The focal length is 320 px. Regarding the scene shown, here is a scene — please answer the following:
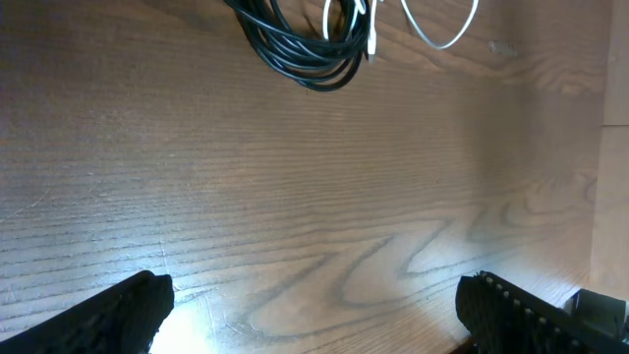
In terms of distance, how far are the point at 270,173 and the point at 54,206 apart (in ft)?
0.445

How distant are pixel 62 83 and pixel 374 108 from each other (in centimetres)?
24.2

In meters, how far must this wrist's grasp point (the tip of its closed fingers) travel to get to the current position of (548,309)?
0.058

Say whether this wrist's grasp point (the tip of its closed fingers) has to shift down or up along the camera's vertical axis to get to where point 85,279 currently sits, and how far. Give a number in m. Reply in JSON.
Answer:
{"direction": "down", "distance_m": 0.027}

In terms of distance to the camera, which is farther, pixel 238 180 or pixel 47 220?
pixel 238 180

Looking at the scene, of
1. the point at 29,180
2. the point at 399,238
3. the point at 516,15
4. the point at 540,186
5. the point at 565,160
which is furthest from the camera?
the point at 565,160

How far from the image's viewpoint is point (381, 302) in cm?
34.3

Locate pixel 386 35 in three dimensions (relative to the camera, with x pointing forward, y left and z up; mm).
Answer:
(313, -69, 139)

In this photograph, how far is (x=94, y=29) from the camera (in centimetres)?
18.0

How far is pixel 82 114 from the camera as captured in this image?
18.0 centimetres

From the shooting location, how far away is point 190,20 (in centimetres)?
20.9

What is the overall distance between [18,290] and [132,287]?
148 mm

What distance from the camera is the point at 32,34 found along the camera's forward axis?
0.543 feet

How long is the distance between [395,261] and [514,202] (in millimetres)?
284

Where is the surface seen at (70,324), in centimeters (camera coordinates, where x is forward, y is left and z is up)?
(6.3, 4.9, -2.9)

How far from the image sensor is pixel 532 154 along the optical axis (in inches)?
20.95

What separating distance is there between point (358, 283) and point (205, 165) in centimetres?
19.2

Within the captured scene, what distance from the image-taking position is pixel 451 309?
1.401 feet

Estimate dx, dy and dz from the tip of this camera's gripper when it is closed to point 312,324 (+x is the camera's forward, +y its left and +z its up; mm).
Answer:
(195, 3, -100)

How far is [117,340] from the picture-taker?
0.256 feet

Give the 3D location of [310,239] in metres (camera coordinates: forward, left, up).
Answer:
(0.281, 0.006, -0.054)

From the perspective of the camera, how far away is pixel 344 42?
0.847 feet

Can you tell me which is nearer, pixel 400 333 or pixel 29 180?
pixel 29 180

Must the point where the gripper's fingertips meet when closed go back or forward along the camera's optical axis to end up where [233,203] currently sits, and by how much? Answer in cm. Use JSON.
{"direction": "forward", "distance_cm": 14.2}

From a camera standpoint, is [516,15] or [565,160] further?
[565,160]

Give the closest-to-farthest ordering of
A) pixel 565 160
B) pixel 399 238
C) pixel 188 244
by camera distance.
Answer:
pixel 188 244, pixel 399 238, pixel 565 160

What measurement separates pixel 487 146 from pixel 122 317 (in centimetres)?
47.4
